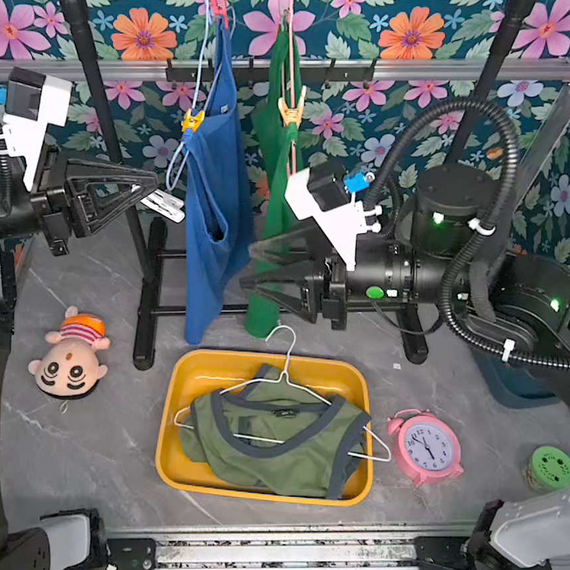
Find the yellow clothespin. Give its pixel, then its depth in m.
(191, 121), 0.588 m
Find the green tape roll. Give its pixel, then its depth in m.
(557, 471), 0.795 m
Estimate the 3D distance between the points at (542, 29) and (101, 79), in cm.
80.5
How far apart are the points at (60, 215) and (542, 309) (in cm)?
38.9
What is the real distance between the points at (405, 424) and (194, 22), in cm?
81.4
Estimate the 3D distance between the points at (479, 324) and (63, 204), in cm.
35.5
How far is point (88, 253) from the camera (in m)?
1.149
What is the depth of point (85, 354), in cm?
90.9
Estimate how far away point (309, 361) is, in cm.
89.6
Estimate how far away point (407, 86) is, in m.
1.004
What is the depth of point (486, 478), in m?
0.846
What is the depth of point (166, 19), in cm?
88.8
